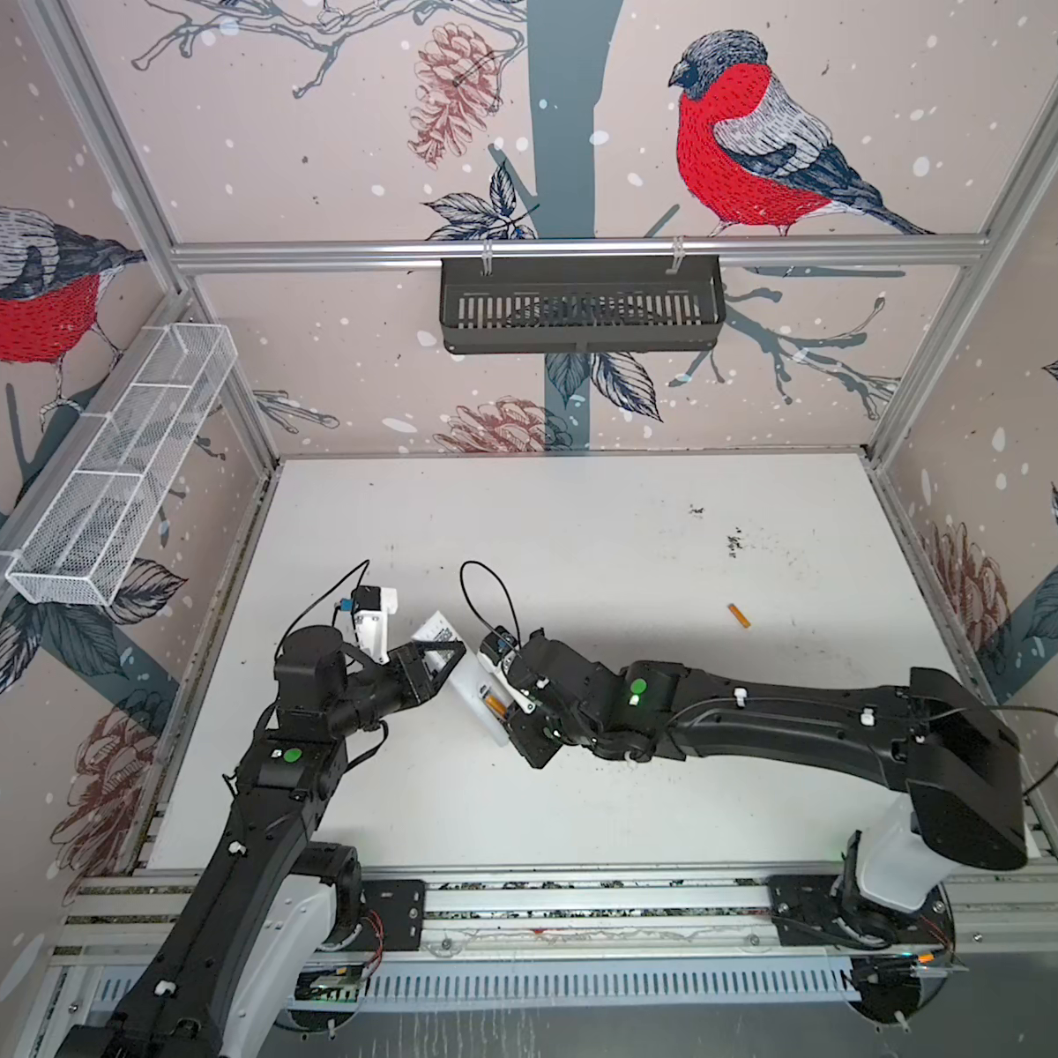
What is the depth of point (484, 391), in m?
1.193
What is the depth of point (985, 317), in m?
1.000
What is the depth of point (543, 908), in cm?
76.3
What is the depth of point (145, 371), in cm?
86.8
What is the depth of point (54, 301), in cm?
77.6
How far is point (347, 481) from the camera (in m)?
1.234
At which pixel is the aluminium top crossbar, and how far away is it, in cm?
(667, 253), 94.2 cm
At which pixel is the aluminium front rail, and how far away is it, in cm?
(569, 912), 75.9 cm
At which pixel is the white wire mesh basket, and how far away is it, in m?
(128, 451), 0.827 m
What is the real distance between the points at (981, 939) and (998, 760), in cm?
43.2
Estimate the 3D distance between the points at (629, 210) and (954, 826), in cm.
85.0
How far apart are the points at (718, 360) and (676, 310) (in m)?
0.216
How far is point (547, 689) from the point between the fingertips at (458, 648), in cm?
23.0
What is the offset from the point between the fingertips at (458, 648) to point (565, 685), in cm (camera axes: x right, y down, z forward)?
12.4, -0.9, -20.1
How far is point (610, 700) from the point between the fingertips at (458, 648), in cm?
24.5
